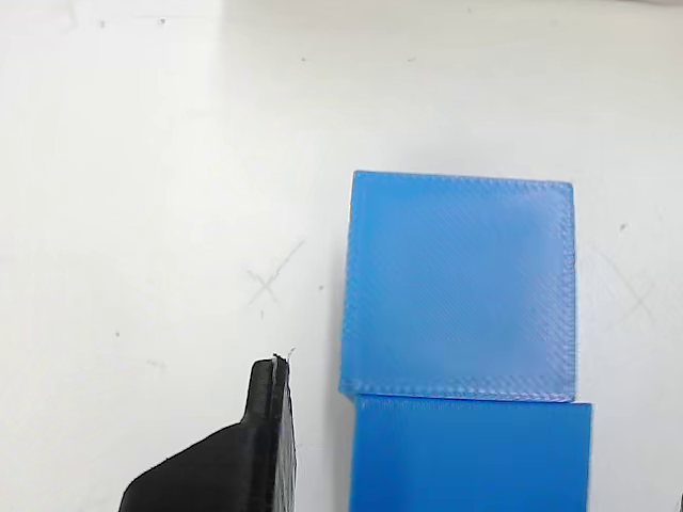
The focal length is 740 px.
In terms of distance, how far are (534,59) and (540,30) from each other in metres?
0.011

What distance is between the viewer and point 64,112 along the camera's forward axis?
22.0cm

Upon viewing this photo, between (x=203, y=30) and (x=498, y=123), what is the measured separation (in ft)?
0.322

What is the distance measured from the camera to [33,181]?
0.215m

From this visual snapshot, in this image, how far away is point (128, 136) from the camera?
216 mm

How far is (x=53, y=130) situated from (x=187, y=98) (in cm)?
4.8

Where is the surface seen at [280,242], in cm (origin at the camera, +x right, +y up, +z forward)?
(-2.3, 0.5, 20.5)

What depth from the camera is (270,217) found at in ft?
0.679

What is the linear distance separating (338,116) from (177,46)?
60 mm

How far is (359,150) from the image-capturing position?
0.210 m

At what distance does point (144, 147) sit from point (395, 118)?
3.01 inches

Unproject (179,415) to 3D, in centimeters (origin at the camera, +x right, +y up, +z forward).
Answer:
(-5.0, -4.3, 19.3)

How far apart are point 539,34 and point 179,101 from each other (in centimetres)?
11.3

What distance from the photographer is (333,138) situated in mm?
211

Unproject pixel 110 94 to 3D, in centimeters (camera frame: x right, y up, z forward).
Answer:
(-8.1, 5.3, 21.9)

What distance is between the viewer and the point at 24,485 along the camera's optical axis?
0.188 metres

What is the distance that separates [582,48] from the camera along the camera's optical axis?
21.2 centimetres

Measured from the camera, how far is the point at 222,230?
0.207 meters
